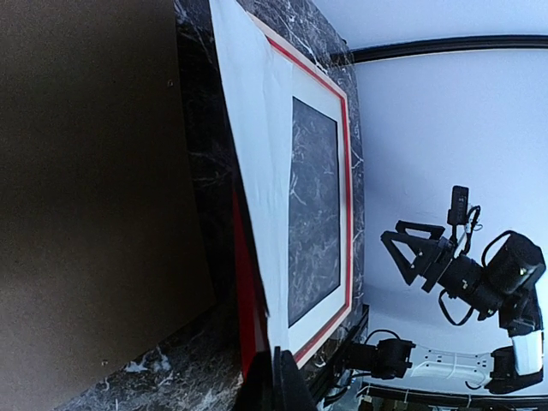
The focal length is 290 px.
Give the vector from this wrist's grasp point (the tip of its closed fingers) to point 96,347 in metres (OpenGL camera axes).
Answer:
(-0.112, -0.036, -0.059)

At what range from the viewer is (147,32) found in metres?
0.18

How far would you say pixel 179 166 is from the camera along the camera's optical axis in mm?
218

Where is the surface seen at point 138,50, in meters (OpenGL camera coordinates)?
(-0.093, 0.113, -0.179)

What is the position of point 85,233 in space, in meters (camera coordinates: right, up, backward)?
(-0.109, -0.016, -0.153)

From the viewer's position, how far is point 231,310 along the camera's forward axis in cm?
27.4

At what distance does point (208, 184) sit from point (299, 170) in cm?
17.9

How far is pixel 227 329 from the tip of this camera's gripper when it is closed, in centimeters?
19.3

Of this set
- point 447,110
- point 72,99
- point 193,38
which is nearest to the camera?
point 72,99

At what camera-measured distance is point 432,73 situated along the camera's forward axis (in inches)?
26.01

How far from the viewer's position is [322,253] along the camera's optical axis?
18.48 inches

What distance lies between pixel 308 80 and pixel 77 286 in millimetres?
401

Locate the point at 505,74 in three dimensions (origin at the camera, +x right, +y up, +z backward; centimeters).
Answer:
(63.6, 34.9, -54.7)

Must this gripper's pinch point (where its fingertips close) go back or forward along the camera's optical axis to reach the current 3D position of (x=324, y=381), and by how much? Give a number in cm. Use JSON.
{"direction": "back", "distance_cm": 2.4}

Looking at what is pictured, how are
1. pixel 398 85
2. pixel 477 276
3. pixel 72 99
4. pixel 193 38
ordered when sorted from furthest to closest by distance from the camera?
pixel 398 85 > pixel 477 276 > pixel 193 38 > pixel 72 99

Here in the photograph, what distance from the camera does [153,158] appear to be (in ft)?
0.65

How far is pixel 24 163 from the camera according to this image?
0.12 meters

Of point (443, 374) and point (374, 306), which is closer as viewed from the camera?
point (443, 374)

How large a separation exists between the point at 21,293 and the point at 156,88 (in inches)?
6.47

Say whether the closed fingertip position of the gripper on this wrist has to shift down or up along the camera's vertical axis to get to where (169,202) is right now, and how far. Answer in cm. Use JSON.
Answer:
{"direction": "up", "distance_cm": 5.7}

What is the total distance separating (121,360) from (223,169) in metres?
0.18

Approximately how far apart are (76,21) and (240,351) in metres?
0.32

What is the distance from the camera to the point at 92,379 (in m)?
0.14

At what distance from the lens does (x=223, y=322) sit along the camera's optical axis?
0.26 meters

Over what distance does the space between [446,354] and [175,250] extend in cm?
59.6

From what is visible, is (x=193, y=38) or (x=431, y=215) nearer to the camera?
(x=193, y=38)

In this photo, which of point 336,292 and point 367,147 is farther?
point 367,147
